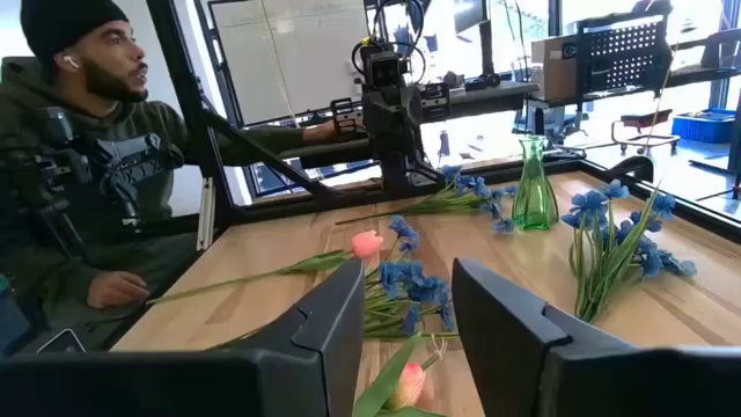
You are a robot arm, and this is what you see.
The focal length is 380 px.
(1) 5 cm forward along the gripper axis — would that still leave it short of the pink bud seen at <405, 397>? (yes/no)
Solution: yes
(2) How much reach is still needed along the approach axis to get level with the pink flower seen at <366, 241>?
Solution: 39.8 cm
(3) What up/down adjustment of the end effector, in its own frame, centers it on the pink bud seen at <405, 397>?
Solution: down 16.6 cm
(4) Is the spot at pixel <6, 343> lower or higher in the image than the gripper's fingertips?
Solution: lower
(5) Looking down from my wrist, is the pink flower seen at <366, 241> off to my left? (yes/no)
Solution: yes
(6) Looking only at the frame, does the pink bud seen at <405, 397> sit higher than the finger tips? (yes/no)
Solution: no
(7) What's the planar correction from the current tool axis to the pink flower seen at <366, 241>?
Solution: left 3.0 cm and down 17.8 cm
